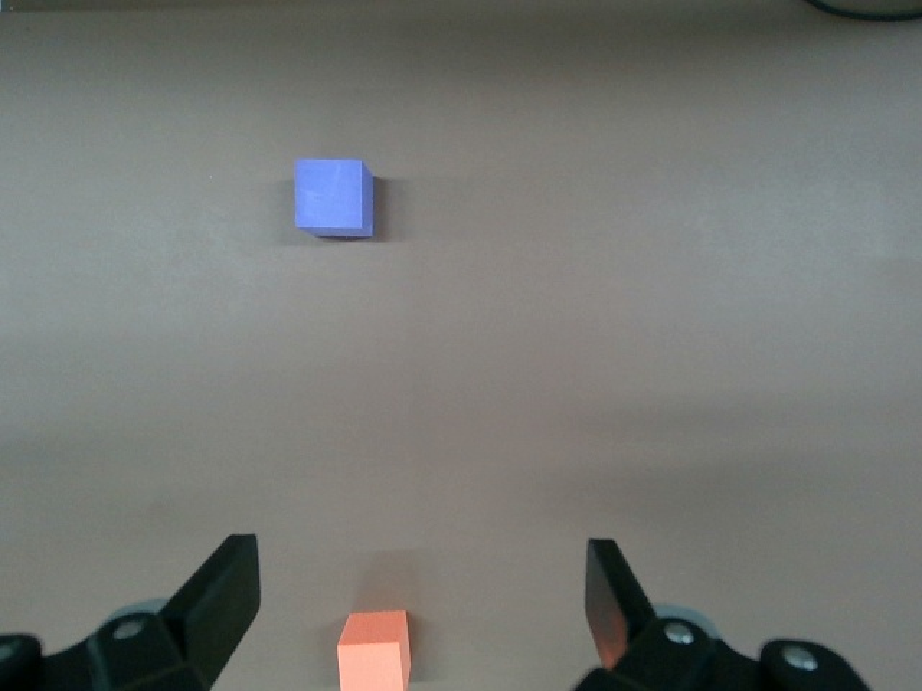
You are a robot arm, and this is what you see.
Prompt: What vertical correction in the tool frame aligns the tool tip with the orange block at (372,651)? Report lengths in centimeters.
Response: 26.9 centimeters down

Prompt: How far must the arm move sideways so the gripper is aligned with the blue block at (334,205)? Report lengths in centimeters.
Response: 10.0 centimeters to the left

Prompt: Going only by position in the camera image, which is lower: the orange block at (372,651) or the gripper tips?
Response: the orange block at (372,651)

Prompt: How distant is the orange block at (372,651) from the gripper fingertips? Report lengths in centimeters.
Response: 43.4 centimeters

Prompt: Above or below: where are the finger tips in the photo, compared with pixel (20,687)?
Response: above

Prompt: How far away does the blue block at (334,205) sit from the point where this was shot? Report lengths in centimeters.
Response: 48.8 centimeters

